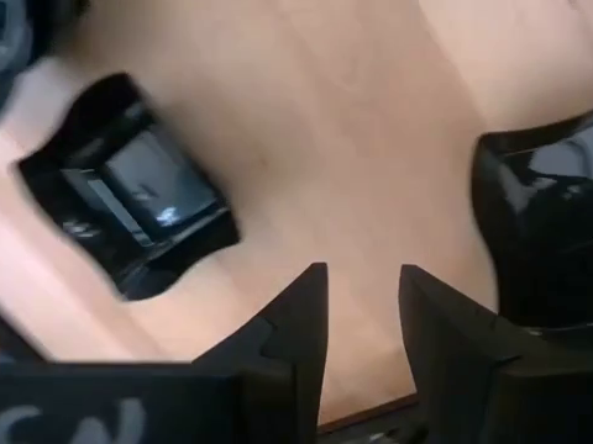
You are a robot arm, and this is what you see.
[request] Give the depth of the spot at (246, 135) relative to the camera. Answer in a sentence.
[reply] From the lens, the spot at (246, 135) is about 196 mm away.
[request] For this photo, is the spot at (108, 67) or the spot at (4, 321) closer to the camera? Answer in a sentence.
[reply] Of the spot at (108, 67) and the spot at (4, 321), nearest the camera position is the spot at (108, 67).
[request] What's the z-distance of the spot at (452, 424) from the camera? Answer in a sentence.
[reply] From the viewpoint of this photo, the spot at (452, 424) is 74 mm away.
[request] Which is farther out, the spot at (297, 191) or the spot at (284, 28)? Answer in a sentence.
[reply] Of the spot at (297, 191) and the spot at (284, 28), the one with the larger depth is the spot at (297, 191).
[request] I'd like the distance from the camera to the spot at (240, 278). Answer in a sentence.
[reply] The spot at (240, 278) sits 233 mm from the camera.
[request] Please compute the straight-line distance between the spot at (4, 321) and the spot at (452, 424). Answer in a sentence.
[reply] A string stretched from the spot at (4, 321) to the spot at (452, 424) would measure 330 mm.
[request] Calculate the distance from the spot at (284, 28) to the spot at (246, 135). Answer in a sentence.
[reply] The estimated distance from the spot at (246, 135) to the spot at (284, 28) is 51 mm.
